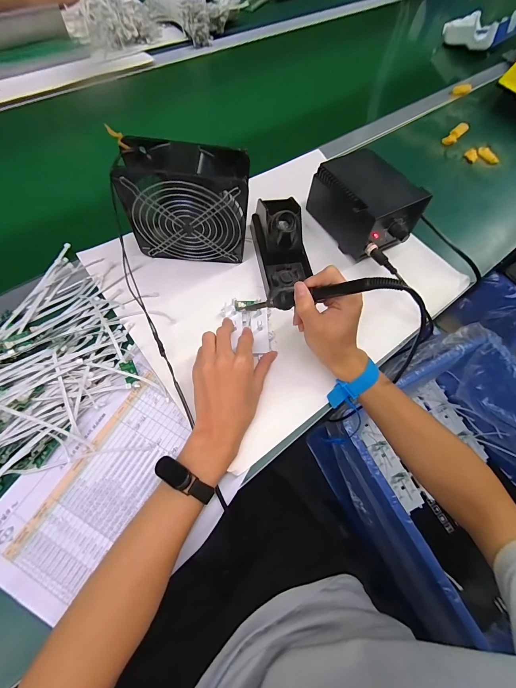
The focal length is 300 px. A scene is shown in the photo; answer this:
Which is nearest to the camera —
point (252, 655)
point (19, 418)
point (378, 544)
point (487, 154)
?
point (19, 418)

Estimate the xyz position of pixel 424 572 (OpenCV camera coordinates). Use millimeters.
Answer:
(258, 354, 460)

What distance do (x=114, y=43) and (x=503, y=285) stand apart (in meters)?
1.308

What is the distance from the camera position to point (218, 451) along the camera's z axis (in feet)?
1.019

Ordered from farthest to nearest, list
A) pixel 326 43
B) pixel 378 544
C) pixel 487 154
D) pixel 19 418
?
1. pixel 326 43
2. pixel 487 154
3. pixel 378 544
4. pixel 19 418

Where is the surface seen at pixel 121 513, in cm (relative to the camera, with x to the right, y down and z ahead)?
(-14.4, 17.9, 31.4)

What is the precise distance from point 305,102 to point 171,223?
135.4 centimetres

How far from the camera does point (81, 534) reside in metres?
0.303

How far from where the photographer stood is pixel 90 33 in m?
0.642

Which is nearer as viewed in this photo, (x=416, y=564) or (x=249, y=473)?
(x=249, y=473)

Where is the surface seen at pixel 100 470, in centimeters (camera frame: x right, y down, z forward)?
(-17.5, 14.1, 32.9)

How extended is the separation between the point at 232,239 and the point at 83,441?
30.6cm

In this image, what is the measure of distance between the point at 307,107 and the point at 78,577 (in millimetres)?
1706

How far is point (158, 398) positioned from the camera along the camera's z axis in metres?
0.367

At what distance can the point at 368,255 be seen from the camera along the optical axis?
1.503 ft

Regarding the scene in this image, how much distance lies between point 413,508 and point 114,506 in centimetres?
63.5

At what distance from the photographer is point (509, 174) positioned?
59.8 centimetres

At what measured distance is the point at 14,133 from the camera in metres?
0.882

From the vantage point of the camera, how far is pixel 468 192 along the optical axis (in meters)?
0.570

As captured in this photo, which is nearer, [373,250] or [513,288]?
[373,250]

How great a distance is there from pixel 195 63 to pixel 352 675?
1760 millimetres

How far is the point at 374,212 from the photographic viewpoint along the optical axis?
0.406 m
